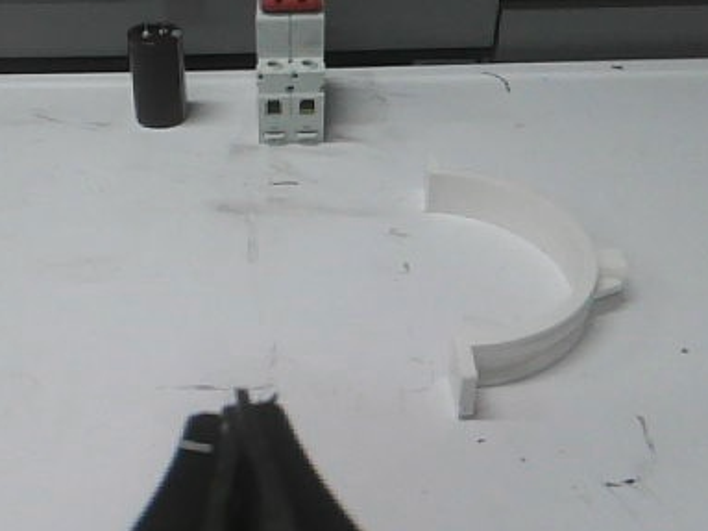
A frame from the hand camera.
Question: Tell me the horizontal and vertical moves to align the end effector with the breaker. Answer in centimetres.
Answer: 2.8 cm right / 0.9 cm up

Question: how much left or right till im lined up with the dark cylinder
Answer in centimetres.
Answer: 4.4 cm left

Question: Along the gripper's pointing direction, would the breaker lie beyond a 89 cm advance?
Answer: no

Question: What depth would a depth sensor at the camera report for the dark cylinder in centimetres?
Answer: about 48.7 cm

